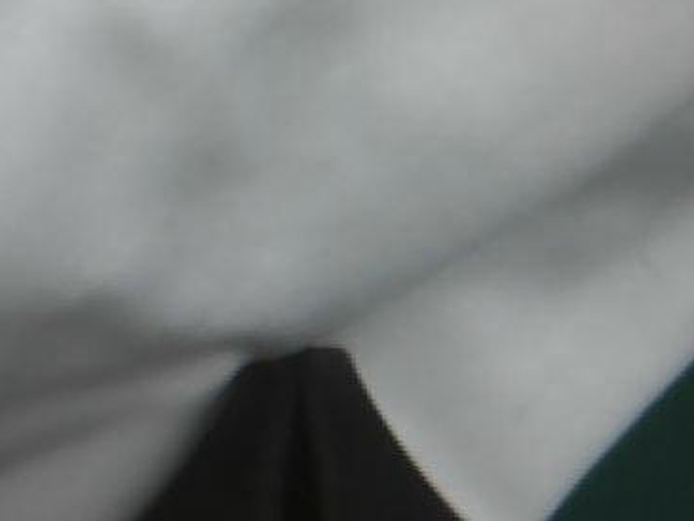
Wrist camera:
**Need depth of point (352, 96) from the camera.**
11.7 cm or so.

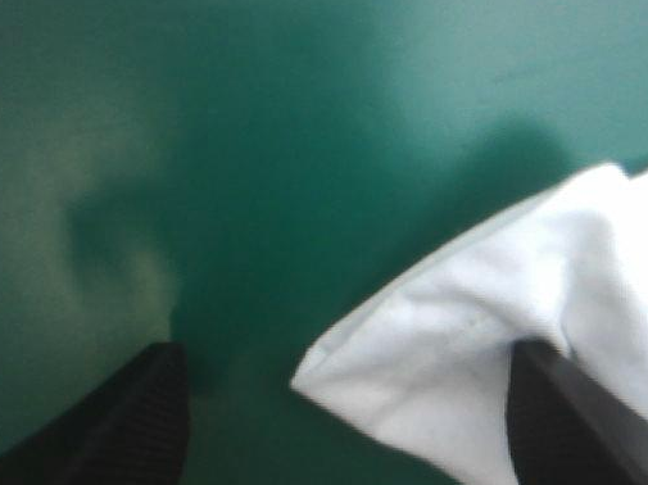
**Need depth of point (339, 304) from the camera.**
12.5 cm or so.

